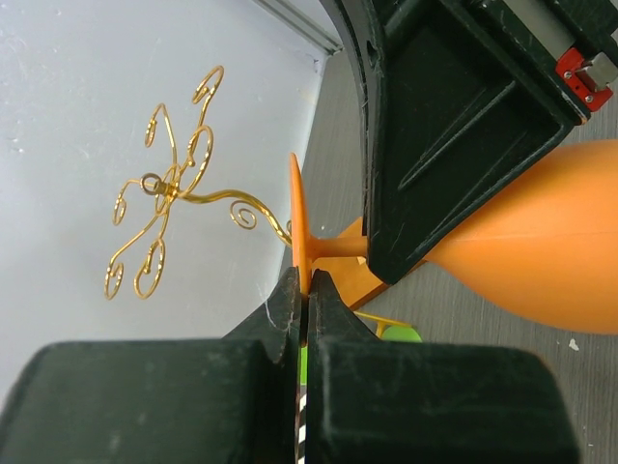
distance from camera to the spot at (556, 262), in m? 0.121 m
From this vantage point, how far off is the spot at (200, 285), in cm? 68.7 cm
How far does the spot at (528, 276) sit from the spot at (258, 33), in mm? 786 mm
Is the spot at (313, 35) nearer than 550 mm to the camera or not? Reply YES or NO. NO
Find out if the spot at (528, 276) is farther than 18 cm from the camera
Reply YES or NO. NO
